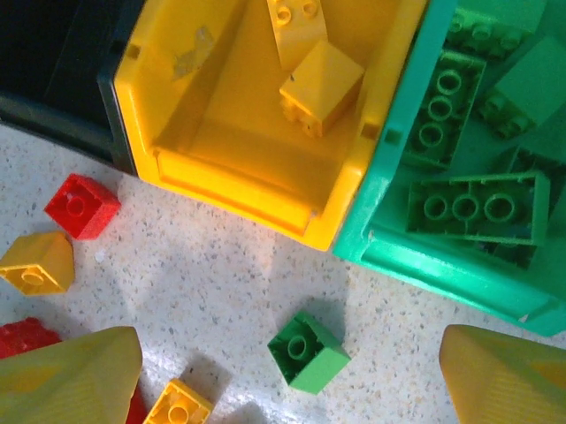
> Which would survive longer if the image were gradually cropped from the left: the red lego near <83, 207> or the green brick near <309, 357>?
the green brick
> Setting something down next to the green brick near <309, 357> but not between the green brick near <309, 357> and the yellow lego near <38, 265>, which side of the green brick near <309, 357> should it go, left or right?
right
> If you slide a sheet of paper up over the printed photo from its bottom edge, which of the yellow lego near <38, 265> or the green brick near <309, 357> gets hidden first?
the green brick
